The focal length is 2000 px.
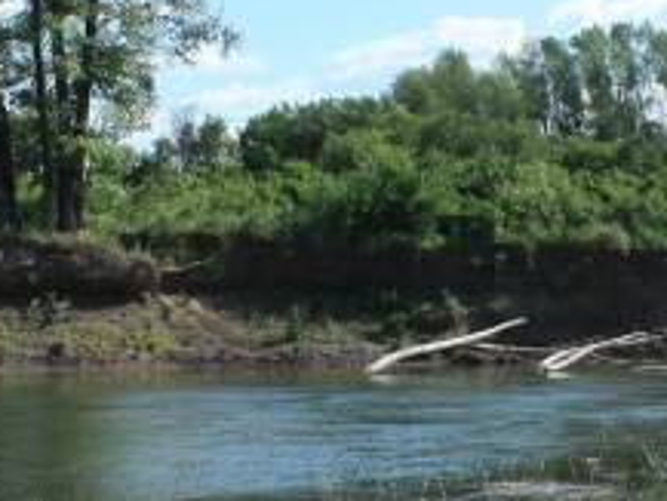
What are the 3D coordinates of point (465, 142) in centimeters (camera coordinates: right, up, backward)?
(489, 394, -7402)

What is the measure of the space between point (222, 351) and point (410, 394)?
37.0ft

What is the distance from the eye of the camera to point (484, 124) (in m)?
77.1

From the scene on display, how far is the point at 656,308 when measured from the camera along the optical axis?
51.1 m

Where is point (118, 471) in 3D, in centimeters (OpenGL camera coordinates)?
(-240, -248, -2238)

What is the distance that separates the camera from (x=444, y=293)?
166ft

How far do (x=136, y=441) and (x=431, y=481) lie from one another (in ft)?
20.0

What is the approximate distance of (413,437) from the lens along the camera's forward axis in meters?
26.7

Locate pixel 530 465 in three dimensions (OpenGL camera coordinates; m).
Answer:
(2.27, -2.48, -22.90)

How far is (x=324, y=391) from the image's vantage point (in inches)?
1457

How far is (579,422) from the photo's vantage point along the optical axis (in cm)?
2909

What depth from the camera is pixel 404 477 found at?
21.7 metres

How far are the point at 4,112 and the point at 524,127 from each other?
29542 mm

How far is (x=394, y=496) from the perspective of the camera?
65.5ft

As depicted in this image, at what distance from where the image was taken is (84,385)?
38514 mm
